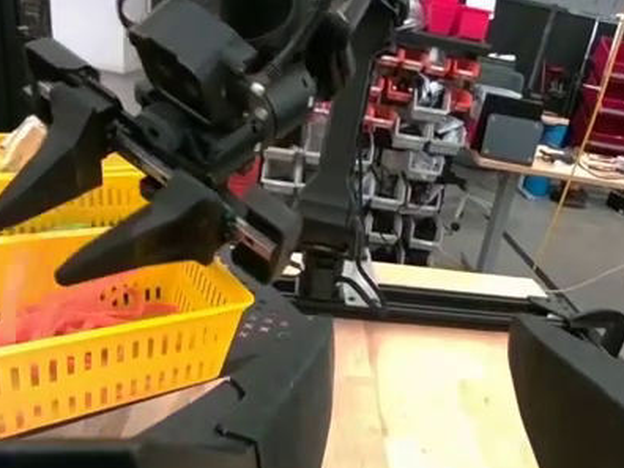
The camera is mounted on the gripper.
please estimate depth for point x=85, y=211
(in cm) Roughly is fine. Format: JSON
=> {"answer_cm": 43}
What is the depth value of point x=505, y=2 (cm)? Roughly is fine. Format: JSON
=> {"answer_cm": 430}
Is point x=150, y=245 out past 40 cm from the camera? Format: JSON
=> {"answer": false}
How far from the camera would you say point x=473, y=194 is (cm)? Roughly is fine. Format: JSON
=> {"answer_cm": 364}
